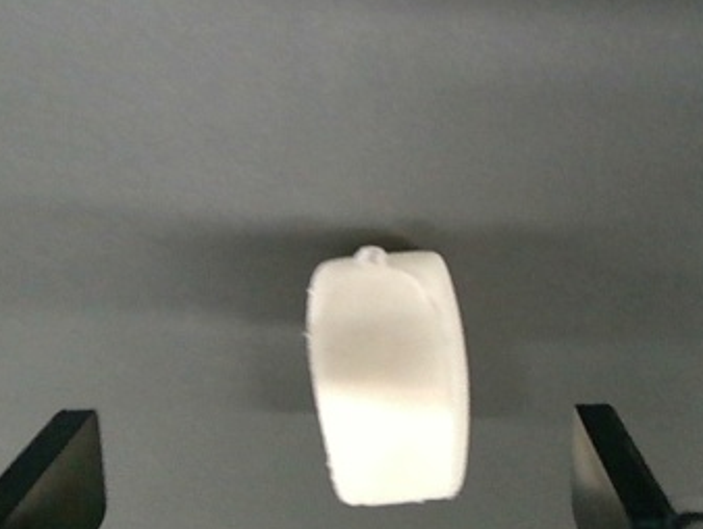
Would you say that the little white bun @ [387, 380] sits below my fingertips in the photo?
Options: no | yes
no
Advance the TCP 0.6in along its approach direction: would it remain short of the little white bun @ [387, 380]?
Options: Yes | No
Yes
